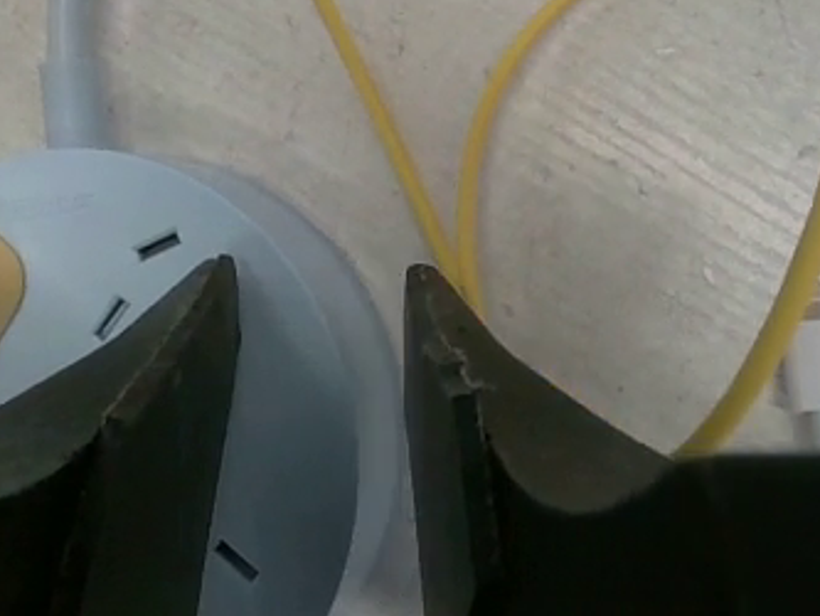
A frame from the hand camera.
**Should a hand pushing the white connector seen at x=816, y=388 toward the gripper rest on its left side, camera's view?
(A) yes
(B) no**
B

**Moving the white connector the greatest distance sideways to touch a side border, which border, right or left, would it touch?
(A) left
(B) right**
A

